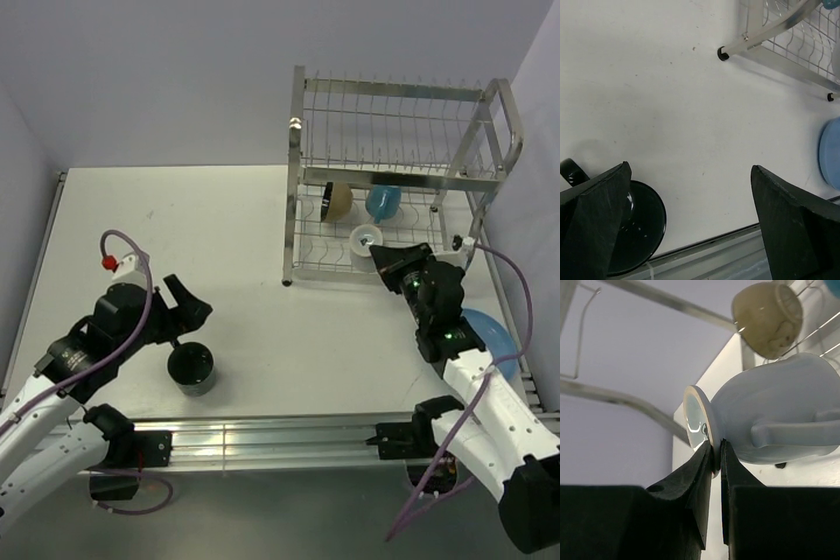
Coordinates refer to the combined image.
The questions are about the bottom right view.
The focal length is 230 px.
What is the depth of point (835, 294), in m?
0.24
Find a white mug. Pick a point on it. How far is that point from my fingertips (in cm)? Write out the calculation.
Where the fingertips would meet: at (716, 447), depth: about 14.9 cm
White mug: at (778, 410), depth: about 15.0 cm
Forward = object depth - fingertip depth = 15.0 - 14.9 = 0.1 cm
Right of the fingertips: about 4.1 cm
Down from the fingertips: about -2.4 cm
Distance = sqrt(forward^2 + right^2 + down^2) = sqrt(0.1^2 + 4.1^2 + (-2.4)^2) = 4.8 cm
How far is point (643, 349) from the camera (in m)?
0.66
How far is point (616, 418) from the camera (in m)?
0.92
